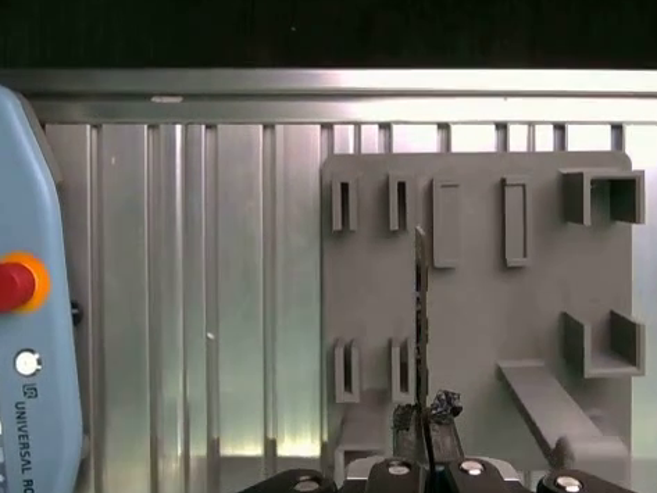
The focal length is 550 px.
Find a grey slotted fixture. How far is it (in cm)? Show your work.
Position in the image: (535, 336)
Endpoints: (324, 317), (629, 317)
Size in pixels = 629 - 324 = 305 px
Real size ≈ 19.9 cm
Depth = focal length · real size / size in pixels = 550 · 19.9 / 305 = 35.9 cm
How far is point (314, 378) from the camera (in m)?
0.378
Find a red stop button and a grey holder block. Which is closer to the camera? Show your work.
Red stop button: pixel (4, 285), depth ≈ 31.5 cm
Grey holder block: pixel (613, 354), depth ≈ 35.5 cm
Comparison: 31.5 < 35.5
Answer: red stop button
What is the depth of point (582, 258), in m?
0.370
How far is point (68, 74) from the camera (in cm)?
37.1
